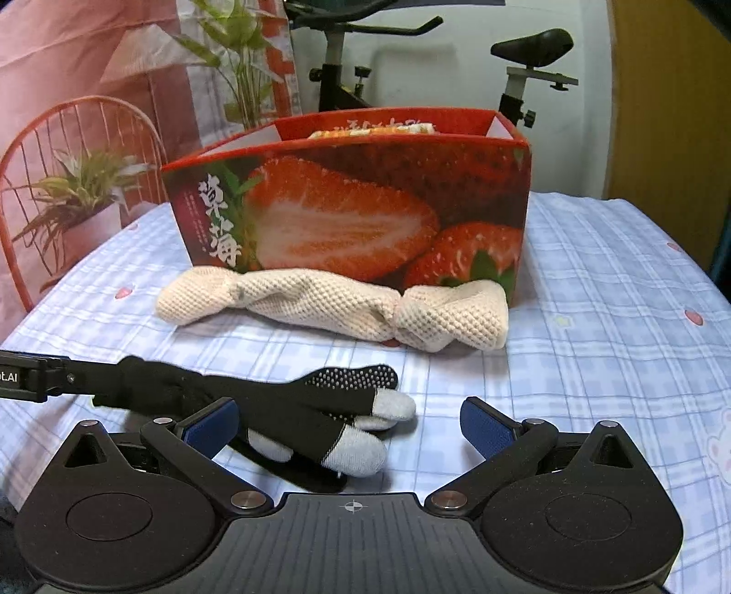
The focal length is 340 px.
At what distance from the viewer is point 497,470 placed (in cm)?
6.5

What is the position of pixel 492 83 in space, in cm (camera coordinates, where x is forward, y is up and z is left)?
(92.6, 84.0, -50.3)

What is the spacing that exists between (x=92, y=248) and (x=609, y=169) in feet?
3.489

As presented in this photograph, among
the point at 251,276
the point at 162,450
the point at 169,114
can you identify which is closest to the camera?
the point at 162,450

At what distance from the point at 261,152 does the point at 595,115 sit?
1048 millimetres

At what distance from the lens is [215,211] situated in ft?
0.898

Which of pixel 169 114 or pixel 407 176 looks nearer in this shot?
pixel 407 176

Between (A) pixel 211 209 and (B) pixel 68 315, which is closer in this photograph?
(A) pixel 211 209

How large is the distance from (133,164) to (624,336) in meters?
0.843

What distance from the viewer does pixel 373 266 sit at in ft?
0.859

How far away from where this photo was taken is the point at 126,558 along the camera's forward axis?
3.4 centimetres

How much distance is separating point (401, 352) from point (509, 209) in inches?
4.76

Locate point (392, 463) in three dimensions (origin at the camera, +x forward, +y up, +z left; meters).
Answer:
(0.163, -0.074, -0.021)

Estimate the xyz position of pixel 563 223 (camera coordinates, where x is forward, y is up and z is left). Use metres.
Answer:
(0.353, 0.119, -0.263)

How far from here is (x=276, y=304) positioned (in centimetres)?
24.7

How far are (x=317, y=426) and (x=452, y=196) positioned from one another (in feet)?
0.534

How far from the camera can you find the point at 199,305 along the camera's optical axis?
0.250 metres

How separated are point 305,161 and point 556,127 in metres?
1.175

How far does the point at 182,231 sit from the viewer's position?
0.994ft

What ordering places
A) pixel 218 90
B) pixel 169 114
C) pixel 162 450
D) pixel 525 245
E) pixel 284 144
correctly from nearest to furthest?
1. pixel 162 450
2. pixel 284 144
3. pixel 525 245
4. pixel 169 114
5. pixel 218 90

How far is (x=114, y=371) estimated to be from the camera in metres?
0.186

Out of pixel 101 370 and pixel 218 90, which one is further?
pixel 218 90

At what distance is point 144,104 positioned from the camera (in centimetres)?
52.7
